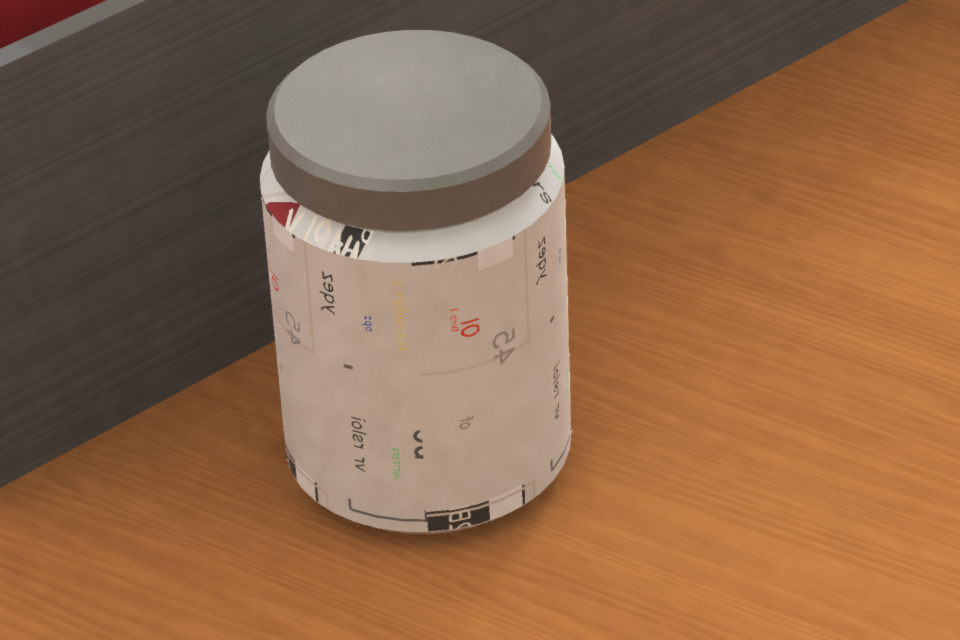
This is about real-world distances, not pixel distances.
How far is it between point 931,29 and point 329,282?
0.292m

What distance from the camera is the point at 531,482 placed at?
0.813 meters

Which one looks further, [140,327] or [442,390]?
[140,327]

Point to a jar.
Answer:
(418, 280)

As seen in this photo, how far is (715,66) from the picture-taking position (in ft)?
3.130

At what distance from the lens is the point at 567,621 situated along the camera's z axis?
789 mm

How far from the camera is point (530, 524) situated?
32.19 inches

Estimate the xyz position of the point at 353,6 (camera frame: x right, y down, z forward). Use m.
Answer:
(-0.033, -0.081, 0.842)

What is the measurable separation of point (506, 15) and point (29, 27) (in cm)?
13.4

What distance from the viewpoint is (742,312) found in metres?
0.883

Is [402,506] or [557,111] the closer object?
[402,506]

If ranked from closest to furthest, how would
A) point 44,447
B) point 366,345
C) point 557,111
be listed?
1. point 366,345
2. point 44,447
3. point 557,111

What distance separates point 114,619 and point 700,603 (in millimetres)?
142

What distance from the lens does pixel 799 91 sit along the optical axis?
966 millimetres

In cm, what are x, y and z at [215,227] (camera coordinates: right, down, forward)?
(-6.8, -2.4, 84.5)

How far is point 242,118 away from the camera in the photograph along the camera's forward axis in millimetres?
834

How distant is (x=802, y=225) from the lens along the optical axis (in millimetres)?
913
